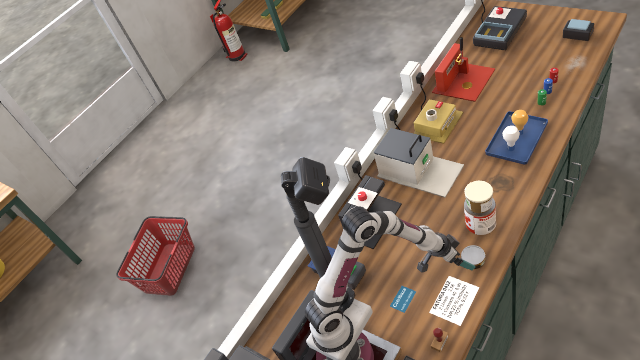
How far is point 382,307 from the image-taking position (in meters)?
1.831

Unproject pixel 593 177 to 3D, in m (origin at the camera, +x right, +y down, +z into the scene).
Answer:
(1.483, -0.014, 3.032)

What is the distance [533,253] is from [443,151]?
57.2 cm

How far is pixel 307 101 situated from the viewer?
160.32 inches

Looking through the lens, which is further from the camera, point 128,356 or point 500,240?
point 128,356

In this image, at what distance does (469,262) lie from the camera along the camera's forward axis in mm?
1829

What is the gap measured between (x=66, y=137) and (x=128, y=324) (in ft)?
4.987

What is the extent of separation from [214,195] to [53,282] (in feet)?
3.722

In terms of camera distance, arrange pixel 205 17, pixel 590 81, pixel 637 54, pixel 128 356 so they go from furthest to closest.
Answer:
pixel 205 17, pixel 637 54, pixel 128 356, pixel 590 81

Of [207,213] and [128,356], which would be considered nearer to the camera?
[128,356]

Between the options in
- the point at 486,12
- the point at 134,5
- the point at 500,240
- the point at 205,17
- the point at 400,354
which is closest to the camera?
the point at 400,354

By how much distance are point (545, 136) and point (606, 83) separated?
80.2cm

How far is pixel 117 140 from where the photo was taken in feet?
14.000

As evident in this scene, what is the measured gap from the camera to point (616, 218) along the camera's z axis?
2837mm

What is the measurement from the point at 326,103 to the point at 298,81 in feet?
1.269

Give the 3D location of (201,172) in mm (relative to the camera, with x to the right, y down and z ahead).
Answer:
(-816, -52, 3851)

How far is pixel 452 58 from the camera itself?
238.6 cm

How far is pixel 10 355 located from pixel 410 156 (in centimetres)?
265.6

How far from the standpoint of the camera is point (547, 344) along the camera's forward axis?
2.511 meters

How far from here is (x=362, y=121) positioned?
3785 mm

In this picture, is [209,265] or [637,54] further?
[637,54]

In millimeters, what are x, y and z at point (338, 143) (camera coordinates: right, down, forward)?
(123, -242, 3702)

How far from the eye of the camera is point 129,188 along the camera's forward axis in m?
3.929
